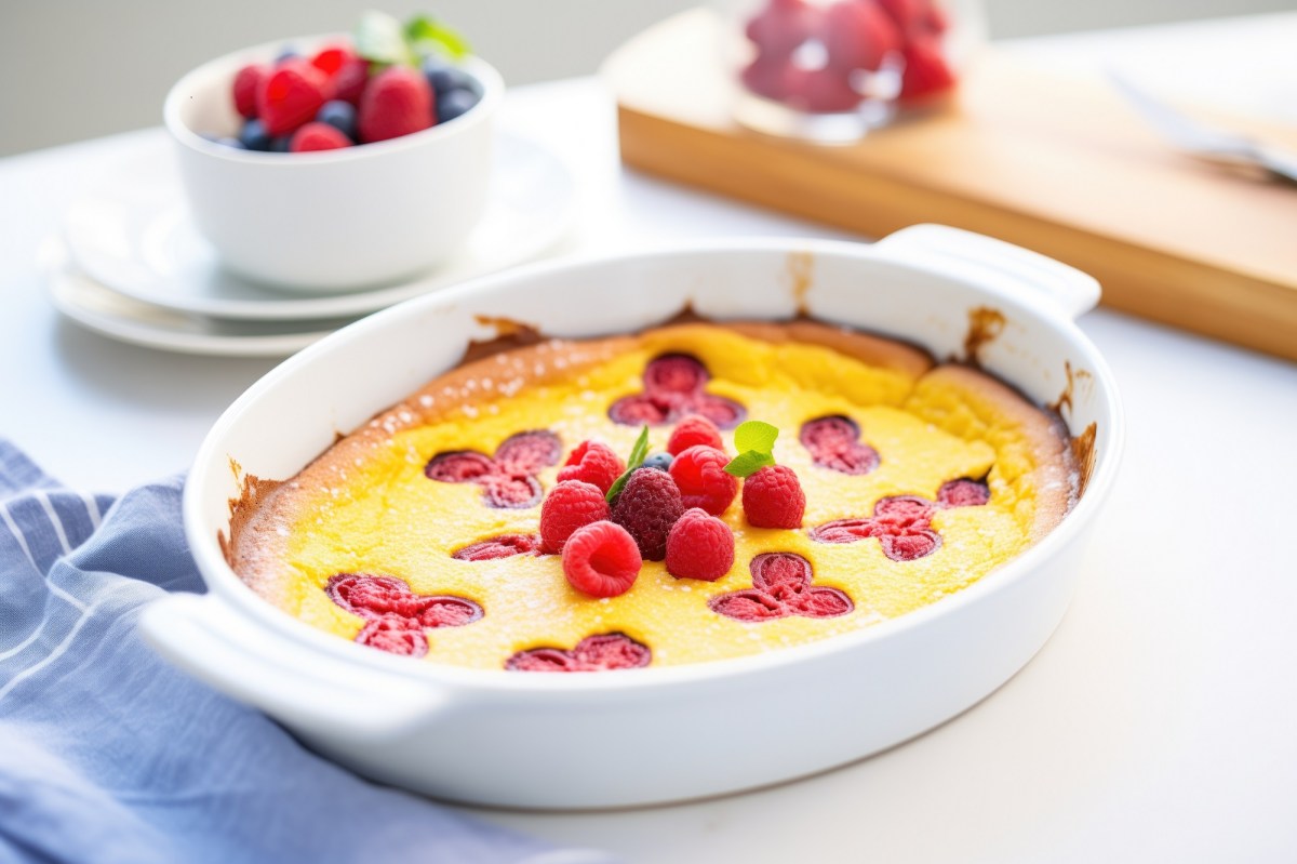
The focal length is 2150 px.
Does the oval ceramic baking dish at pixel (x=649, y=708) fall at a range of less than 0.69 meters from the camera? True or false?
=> true
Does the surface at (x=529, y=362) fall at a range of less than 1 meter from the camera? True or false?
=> true
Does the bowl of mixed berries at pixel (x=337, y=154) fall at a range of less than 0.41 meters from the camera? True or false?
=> false
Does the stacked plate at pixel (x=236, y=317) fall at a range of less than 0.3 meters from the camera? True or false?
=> false
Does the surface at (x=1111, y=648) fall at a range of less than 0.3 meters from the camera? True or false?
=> false
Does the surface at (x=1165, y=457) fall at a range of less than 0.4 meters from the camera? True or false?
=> false
